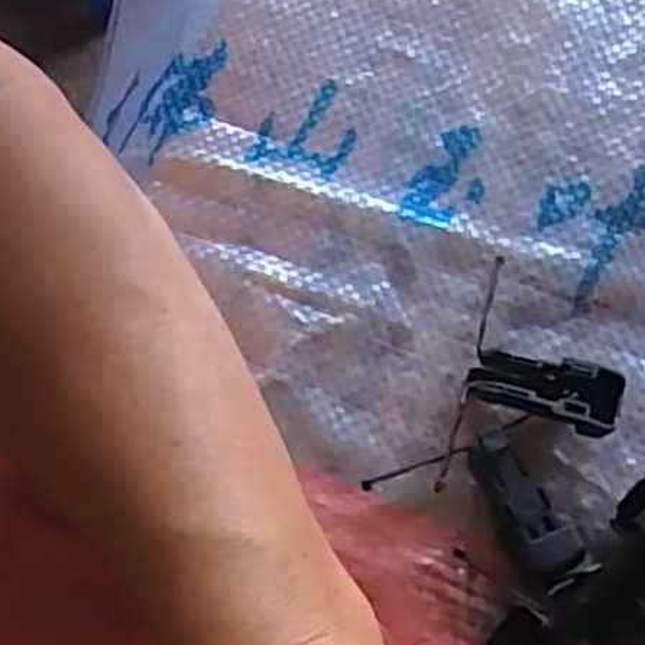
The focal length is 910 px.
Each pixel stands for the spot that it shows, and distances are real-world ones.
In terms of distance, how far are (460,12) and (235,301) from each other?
0.146 meters

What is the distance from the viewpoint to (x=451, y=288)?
325 mm

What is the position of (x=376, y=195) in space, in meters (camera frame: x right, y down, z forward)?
(0.020, -0.047, 0.333)

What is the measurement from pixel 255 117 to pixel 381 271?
0.077m

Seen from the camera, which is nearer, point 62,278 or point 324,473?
point 62,278

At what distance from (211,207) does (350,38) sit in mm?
88

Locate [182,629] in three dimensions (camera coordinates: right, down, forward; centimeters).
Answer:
(-3.2, 7.1, 21.5)

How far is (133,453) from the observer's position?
234 millimetres

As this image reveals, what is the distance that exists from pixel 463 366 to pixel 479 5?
0.474 ft

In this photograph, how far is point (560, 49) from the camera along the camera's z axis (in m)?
0.346

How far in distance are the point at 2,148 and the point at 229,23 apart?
0.128m

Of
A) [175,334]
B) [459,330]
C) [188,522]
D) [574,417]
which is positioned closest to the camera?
[188,522]

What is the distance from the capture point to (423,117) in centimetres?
34.2

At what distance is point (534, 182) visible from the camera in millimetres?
335

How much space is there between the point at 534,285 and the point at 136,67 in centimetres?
19.7

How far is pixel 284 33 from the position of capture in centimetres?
34.9

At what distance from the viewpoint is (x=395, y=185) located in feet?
1.098

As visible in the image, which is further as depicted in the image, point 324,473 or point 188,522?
point 324,473

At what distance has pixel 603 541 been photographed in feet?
1.000

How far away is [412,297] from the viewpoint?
12.78 inches

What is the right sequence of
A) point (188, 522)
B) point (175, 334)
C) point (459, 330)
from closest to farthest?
point (188, 522), point (175, 334), point (459, 330)

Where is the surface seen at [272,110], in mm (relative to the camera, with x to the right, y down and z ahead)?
(-19, -81, 342)

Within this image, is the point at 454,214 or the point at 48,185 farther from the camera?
the point at 454,214
